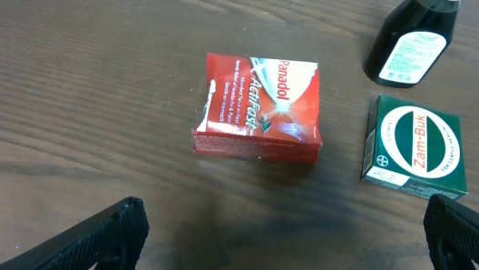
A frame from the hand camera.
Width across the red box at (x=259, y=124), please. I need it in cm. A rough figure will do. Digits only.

8

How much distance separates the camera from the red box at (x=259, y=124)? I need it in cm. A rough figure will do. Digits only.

19

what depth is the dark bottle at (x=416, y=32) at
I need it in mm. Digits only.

210

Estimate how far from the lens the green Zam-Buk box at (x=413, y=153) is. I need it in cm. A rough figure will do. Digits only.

20

